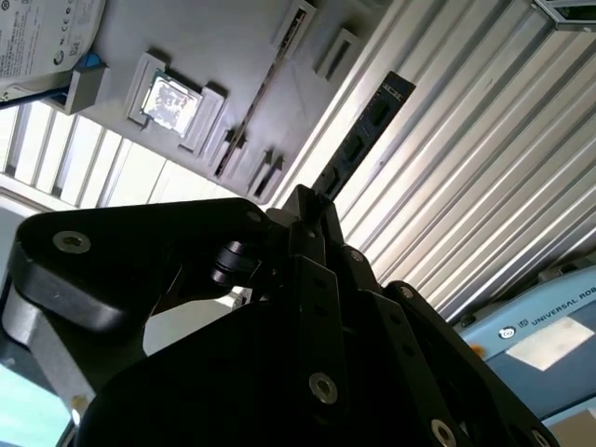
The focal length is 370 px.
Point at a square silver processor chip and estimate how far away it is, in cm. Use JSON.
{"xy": [170, 104], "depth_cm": 27.5}
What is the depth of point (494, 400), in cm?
8.1
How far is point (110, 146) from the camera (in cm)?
31.2
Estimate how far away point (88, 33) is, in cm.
24.1
